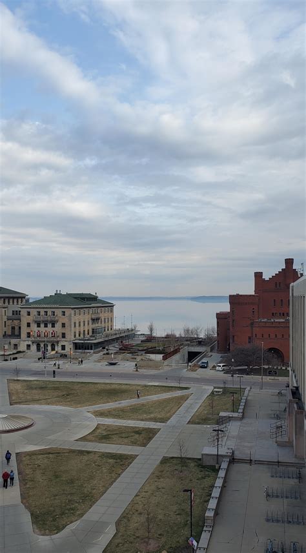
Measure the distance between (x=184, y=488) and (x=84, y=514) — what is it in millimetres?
5867

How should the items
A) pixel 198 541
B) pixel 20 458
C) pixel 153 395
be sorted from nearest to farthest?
pixel 198 541 → pixel 20 458 → pixel 153 395

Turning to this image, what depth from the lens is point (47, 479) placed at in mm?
27234

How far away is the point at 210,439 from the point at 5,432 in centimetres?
1617

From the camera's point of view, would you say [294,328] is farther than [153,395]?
No

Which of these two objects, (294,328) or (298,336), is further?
(294,328)

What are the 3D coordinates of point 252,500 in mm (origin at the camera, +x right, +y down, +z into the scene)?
(5114, 11502, 23656)

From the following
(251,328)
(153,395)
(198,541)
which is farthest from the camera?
(251,328)

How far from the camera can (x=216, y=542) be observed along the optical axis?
64.1ft

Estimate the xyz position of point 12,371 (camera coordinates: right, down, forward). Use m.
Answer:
(-21.61, 14.65, 71.00)

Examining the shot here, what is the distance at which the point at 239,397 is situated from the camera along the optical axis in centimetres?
5038

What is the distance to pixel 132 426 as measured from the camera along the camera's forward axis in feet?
127

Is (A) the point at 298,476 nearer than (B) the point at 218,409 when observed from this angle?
Yes

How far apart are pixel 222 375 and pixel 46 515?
4691cm

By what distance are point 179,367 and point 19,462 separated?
156ft

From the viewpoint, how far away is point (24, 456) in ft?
103

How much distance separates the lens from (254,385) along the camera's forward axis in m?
59.3

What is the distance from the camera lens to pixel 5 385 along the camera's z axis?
193 ft

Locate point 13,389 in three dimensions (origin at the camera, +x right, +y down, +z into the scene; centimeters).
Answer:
(-1683, 1364, 5556)

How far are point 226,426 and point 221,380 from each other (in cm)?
2533

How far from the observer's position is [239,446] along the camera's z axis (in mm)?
32312

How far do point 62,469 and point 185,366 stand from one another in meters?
48.9

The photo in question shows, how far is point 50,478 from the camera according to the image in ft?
90.0
